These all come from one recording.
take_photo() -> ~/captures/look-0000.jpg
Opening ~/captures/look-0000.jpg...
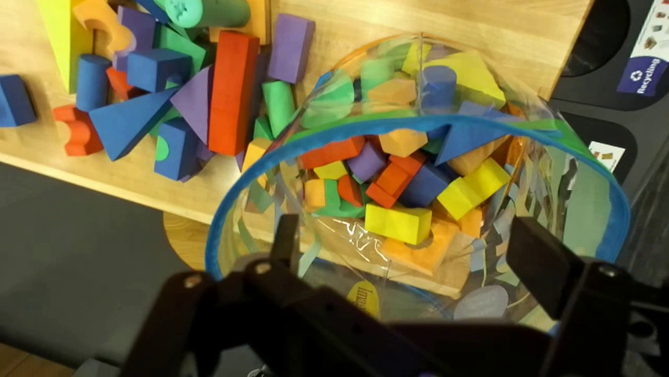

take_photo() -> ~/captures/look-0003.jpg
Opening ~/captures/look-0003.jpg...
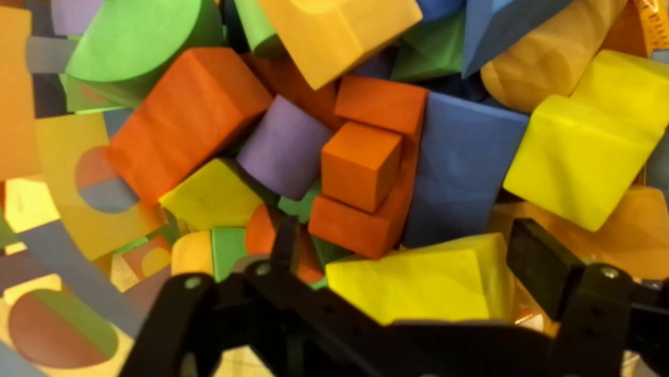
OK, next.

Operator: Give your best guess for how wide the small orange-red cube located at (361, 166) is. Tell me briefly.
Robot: Looks like 33 millimetres.
